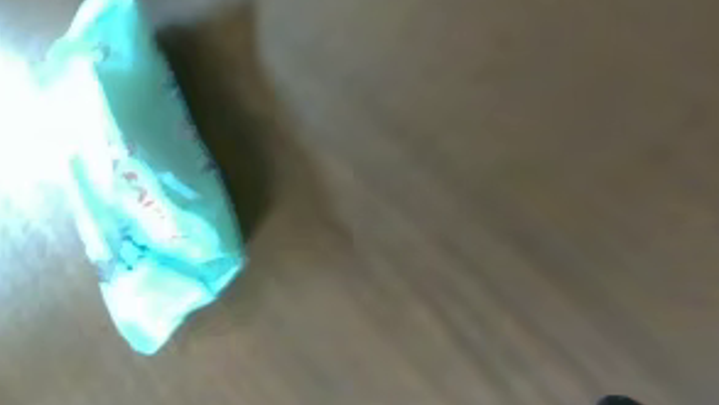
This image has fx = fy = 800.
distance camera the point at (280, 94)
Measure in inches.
11.5in

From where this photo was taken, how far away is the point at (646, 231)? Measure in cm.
25.1cm

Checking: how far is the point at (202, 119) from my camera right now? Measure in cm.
30.6cm

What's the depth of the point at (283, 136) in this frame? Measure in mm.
293mm

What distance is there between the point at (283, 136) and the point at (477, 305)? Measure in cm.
8.8cm

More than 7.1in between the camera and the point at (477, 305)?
yes

